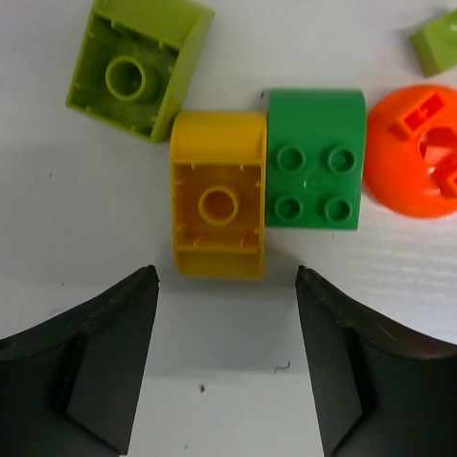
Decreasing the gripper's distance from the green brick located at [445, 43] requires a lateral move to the right.
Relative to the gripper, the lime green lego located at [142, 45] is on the left.
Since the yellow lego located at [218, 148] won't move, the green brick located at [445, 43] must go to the left in the image to meet it.
